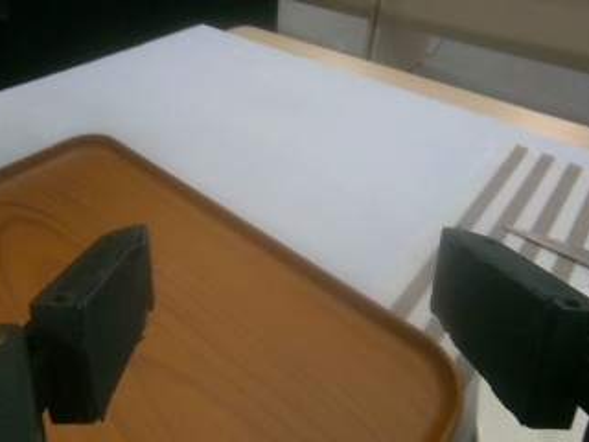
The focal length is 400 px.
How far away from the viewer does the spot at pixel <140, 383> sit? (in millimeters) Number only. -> 208
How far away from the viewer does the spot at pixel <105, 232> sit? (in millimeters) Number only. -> 290
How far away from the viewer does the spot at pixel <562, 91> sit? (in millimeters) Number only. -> 2165
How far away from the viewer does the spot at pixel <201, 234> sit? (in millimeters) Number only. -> 295
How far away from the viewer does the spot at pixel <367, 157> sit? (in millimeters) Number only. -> 390
